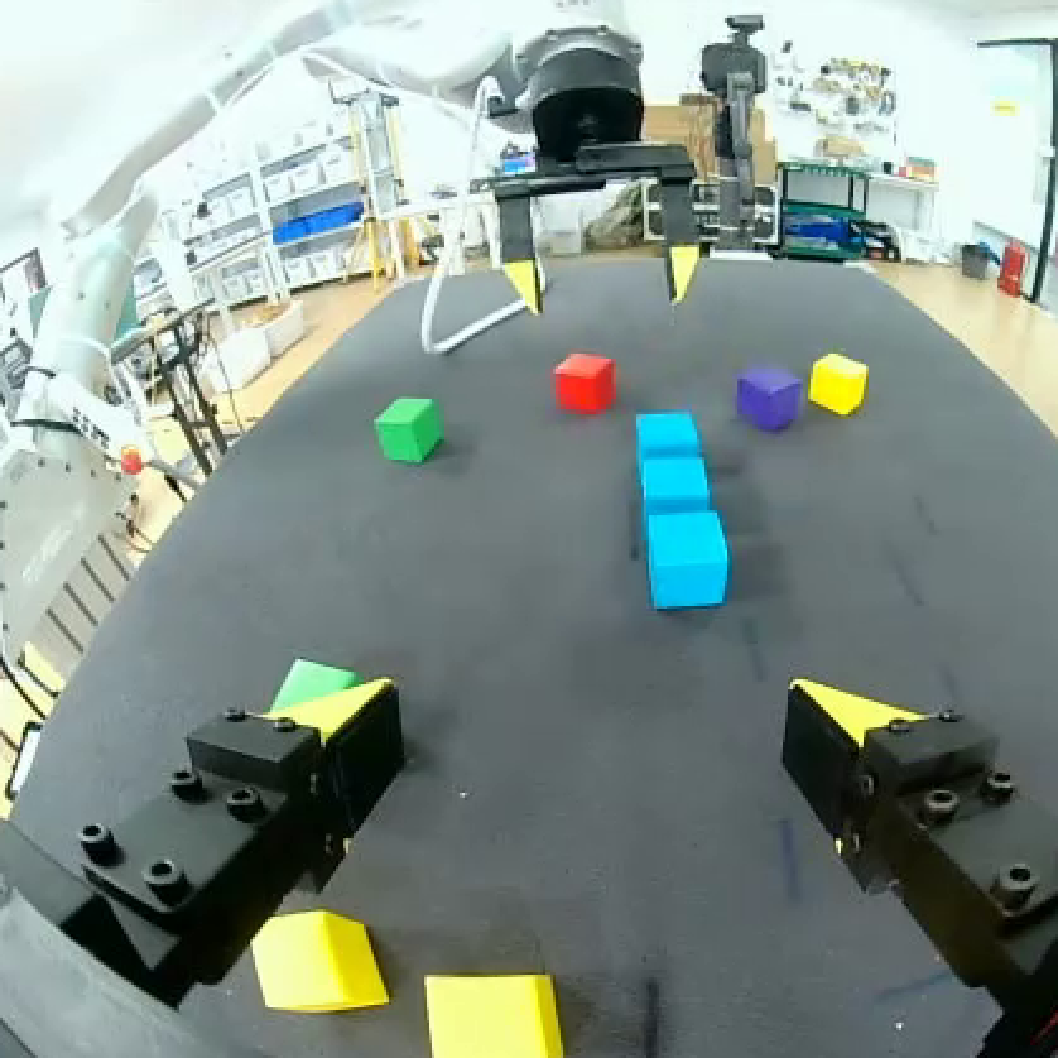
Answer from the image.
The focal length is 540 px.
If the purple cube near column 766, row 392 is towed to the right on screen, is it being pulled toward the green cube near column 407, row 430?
no
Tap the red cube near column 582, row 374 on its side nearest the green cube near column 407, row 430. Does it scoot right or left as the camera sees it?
right
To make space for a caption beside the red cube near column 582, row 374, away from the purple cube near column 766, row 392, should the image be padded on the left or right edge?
left
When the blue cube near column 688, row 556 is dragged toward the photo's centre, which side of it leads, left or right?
left
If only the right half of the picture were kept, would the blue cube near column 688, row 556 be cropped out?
no
